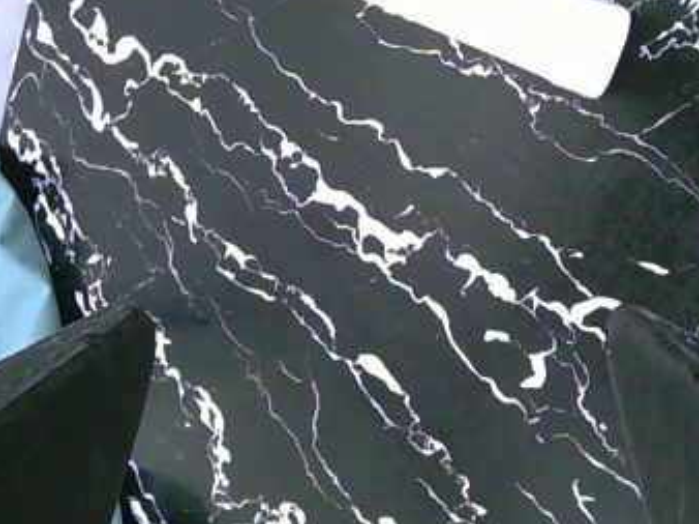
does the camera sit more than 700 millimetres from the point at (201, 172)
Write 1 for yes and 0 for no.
0
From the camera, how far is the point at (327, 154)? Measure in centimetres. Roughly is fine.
About 36 centimetres.
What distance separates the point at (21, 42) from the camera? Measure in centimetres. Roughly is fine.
About 52 centimetres.
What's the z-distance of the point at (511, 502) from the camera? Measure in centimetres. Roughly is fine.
About 32 centimetres.
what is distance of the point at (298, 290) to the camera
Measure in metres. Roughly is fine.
About 0.38 metres.
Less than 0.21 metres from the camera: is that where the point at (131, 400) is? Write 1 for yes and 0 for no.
1
